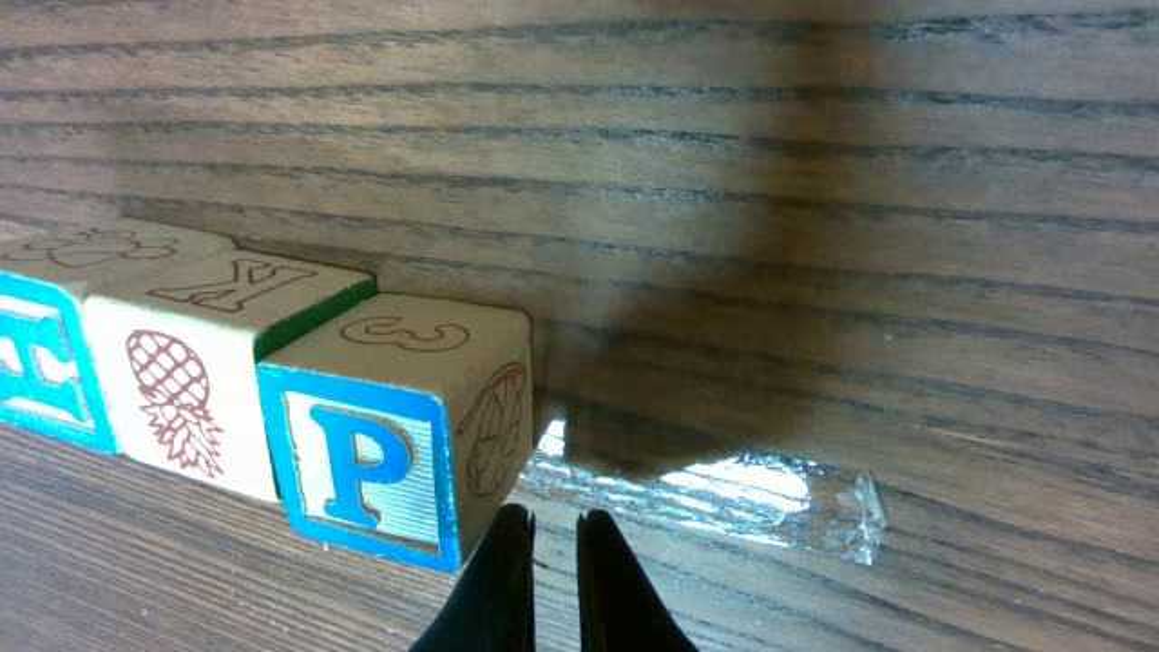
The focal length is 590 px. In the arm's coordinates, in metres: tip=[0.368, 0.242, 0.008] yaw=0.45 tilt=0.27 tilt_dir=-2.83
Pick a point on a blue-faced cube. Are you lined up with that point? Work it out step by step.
Blue-faced cube: at (37, 370)
Spot straight below the gripper: (595, 481)
Offset right in the picture ≈ -0.087 m
Offset up in the picture ≈ 0.025 m
Picture right, in the arm's axes = (cos(yaw), sin(yaw)) = (cos(0.45), sin(0.45)) = (0.900, 0.435)
Picture up, in the arm's axes = (-sin(yaw), cos(yaw)) = (-0.435, 0.900)
Move = offset right × picture right + offset up × picture up = -0.087 × (0.900, 0.435) + 0.025 × (-0.435, 0.900) = (-0.089, -0.015) m
New position = tip + move = (0.368, 0.242) + (-0.089, -0.015) = (0.279, 0.227) m
Length of the move = √((-0.089)² + (-0.015)²) = 0.090 m
Lined up (within 0.02 m)? 0.090 ≥ 0.02, so no
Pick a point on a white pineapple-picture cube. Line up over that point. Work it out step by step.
White pineapple-picture cube: at (181, 392)
Spot straight below the gripper: (595, 481)
Offset right in the picture ≈ -0.056 m
Offset up in the picture ≈ 0.026 m
Picture right, in the arm's axes = (cos(yaw), sin(yaw)) = (cos(0.45), sin(0.45)) = (0.900, 0.435)
Picture up, in the arm's axes = (-sin(yaw), cos(yaw)) = (-0.435, 0.900)
Move = offset right × picture right + offset up × picture up = -0.056 × (0.900, 0.435) + 0.026 × (-0.435, 0.900) = (-0.062, -0.001) m
New position = tip + move = (0.368, 0.242) + (-0.062, -0.001) = (0.306, 0.241) m
Length of the move = √((-0.062)² + (-0.001)²) = 0.062 m
Lined up before moving (within 0.02 m)? 0.062 ≥ 0.02, so no
